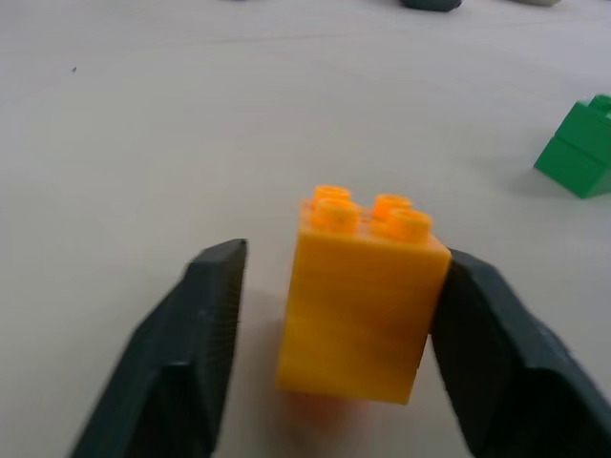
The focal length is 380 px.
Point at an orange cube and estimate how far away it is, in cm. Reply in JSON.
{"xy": [369, 269], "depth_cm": 8.1}
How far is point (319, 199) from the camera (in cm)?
9.0
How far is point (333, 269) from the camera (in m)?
0.082
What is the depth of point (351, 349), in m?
0.085
